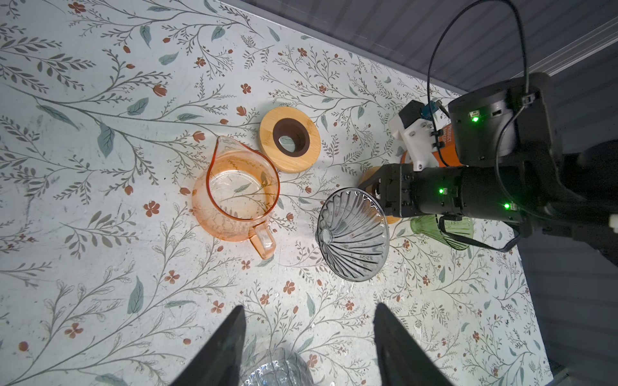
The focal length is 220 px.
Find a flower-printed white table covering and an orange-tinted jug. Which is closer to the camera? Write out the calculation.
Flower-printed white table covering: pixel (100, 267), depth ~ 22.9 cm
Orange-tinted jug: pixel (234, 200), depth ~ 30.1 cm
Depths: 22.9 < 30.1
Closer: flower-printed white table covering
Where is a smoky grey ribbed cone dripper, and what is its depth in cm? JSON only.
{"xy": [354, 240], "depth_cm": 30.9}
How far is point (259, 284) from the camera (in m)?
0.29
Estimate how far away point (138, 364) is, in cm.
22.4
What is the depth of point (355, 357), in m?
0.32
